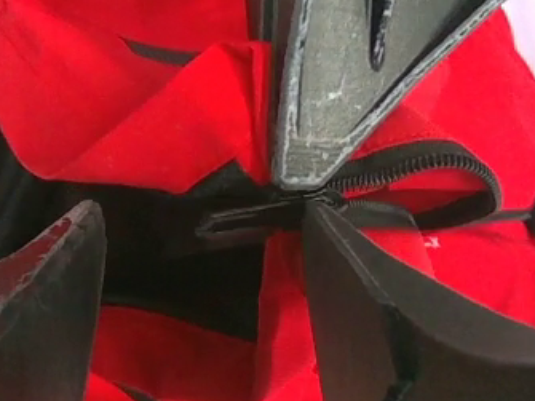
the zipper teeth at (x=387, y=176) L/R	Right
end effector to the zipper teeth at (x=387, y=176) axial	1 centimeter
